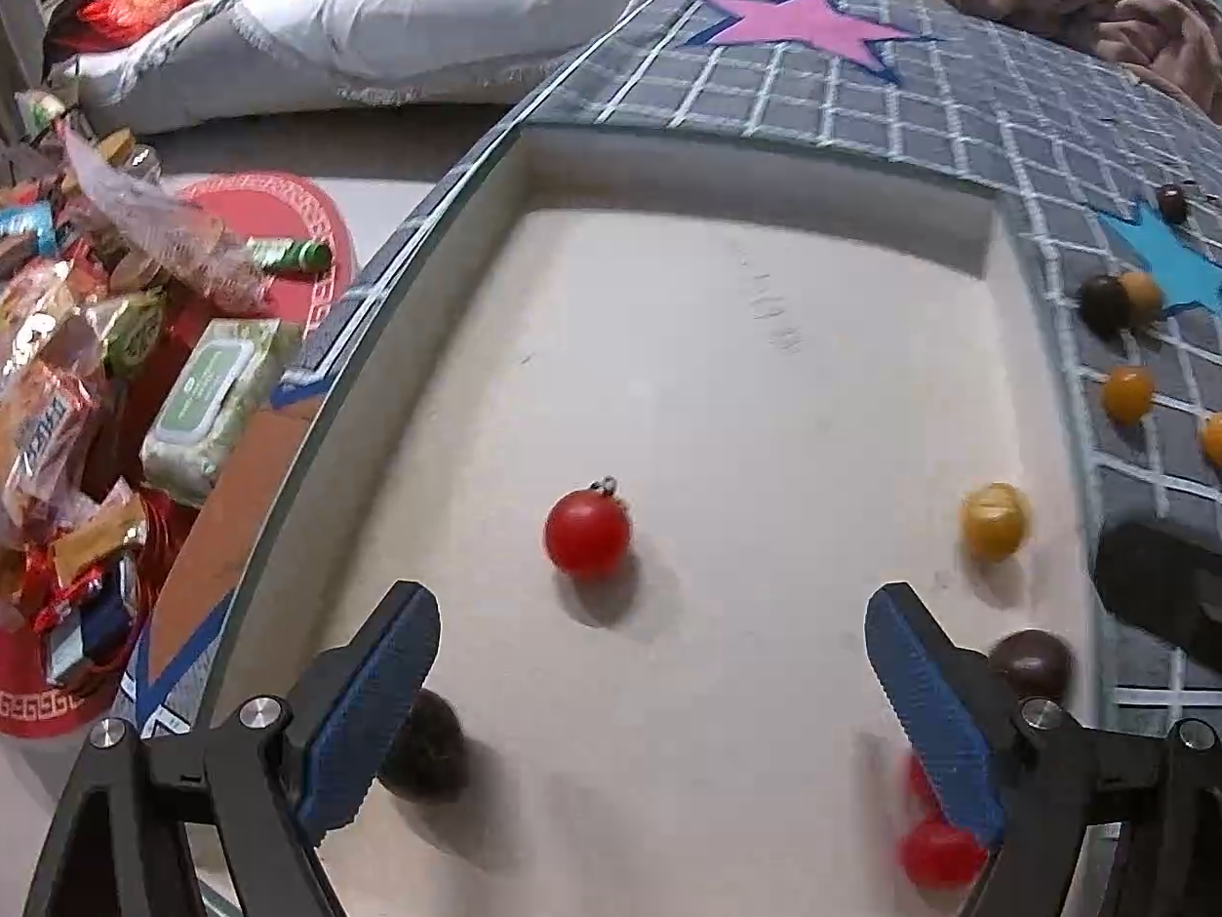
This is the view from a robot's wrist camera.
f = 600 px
1. When the wrist drifts left in the image from above the yellow fruit seen at (994,516), is it going away from or toward the red tomato seen at (587,525)?
a) toward b) away from
a
2. In the picture, if the yellow fruit seen at (994,516) slid a little to the left, would the sideways gap between the yellow fruit seen at (994,516) and the red tomato seen at (587,525) widen?
a) no b) yes
a
